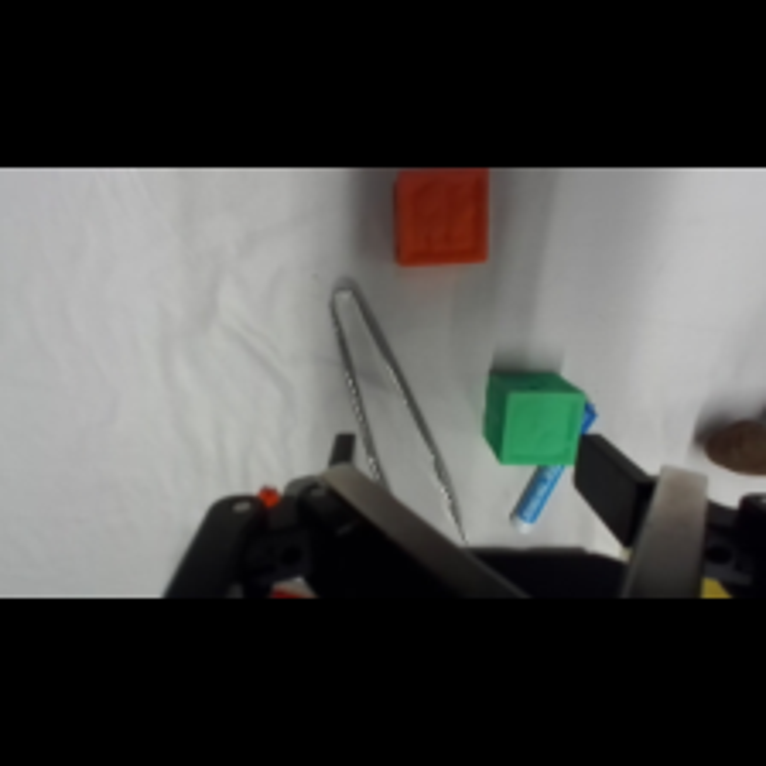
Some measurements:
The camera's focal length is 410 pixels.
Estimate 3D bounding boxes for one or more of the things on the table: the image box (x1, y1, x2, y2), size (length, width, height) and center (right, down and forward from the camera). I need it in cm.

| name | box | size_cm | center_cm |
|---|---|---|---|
| green cube | [486, 373, 585, 465] | [6.0, 6.0, 5.0] | [11.0, 2.3, 31.6] |

